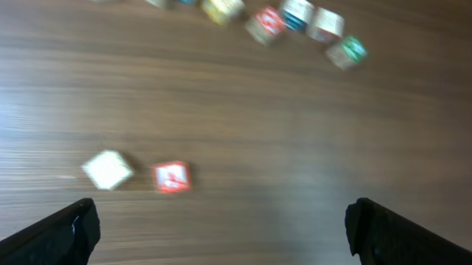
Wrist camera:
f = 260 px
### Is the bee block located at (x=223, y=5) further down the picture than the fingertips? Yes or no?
No.

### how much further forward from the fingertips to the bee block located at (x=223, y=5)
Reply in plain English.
Along where the gripper points, the separation between its tips and the bee block located at (x=223, y=5) is 26.9 centimetres.

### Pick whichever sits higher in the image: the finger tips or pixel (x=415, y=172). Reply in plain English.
In the image, pixel (x=415, y=172) appears higher than the finger tips.

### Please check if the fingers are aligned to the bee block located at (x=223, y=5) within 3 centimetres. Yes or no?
No.

